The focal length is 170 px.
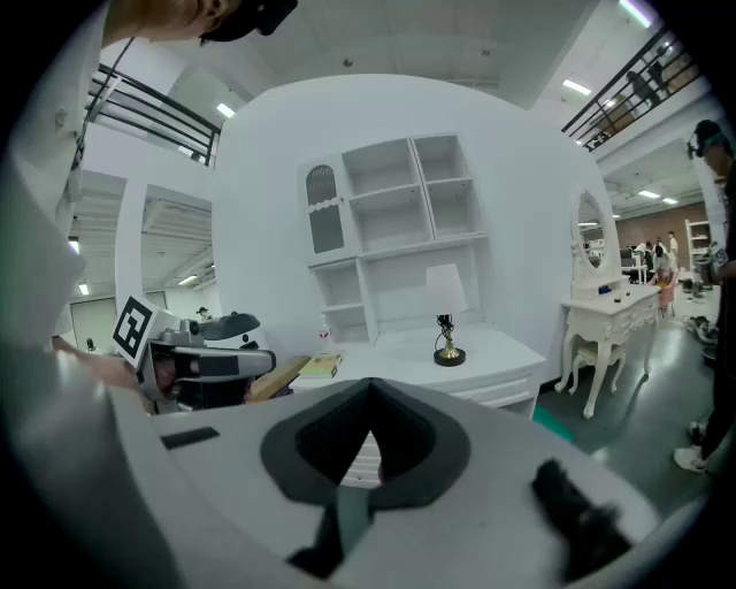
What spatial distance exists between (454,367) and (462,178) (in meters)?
0.931

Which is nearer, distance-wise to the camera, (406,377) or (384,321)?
(406,377)

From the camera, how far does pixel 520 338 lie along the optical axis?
0.978 metres

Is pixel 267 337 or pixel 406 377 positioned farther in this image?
pixel 267 337

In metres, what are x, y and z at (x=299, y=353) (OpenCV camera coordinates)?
(-0.574, 0.497, 1.314)

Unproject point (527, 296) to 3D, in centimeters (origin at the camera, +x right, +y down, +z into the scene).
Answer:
(107.5, 2.3, 94.8)

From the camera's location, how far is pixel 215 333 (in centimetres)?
86.7

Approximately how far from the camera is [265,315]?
4.498ft

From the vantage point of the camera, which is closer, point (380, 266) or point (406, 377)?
point (406, 377)

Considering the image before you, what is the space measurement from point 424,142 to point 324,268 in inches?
38.71

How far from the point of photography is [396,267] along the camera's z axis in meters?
1.123

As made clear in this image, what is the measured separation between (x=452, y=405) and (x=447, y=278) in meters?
0.574

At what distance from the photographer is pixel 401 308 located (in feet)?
3.727

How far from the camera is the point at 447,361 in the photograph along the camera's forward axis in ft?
2.025

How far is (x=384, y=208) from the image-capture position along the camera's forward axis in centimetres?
108.4

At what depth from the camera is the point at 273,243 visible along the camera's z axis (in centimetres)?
129.7

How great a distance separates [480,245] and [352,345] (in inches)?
38.16

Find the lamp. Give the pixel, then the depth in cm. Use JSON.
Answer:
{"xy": [446, 326], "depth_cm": 64.8}
